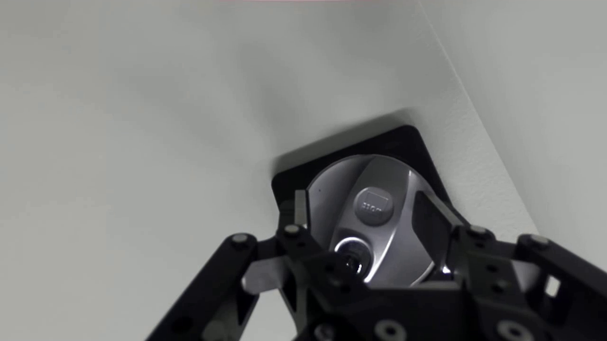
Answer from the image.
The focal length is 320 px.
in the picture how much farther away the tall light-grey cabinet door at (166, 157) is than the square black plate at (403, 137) about 1.3 inches
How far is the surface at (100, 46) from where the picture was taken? about 9.3 inches
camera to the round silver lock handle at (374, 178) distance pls about 6.7 inches
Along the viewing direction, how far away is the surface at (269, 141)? about 7.9 inches
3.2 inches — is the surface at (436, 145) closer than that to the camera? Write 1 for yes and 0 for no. 0
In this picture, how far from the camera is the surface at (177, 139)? about 8.4 inches
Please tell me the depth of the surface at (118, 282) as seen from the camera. about 8.1 inches
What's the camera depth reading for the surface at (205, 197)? about 8.0 inches
